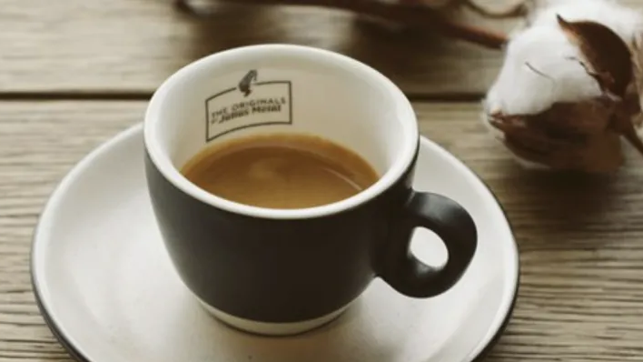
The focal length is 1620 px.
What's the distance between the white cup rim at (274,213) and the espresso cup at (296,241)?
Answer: about 0.8 centimeters
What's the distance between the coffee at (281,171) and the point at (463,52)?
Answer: about 10.6 centimeters
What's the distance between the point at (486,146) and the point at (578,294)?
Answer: about 6.3 centimeters
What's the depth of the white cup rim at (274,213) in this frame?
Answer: about 35.7 centimeters
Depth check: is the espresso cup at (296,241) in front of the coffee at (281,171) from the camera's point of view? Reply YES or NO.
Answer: YES
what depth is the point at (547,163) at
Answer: about 43.7 centimeters
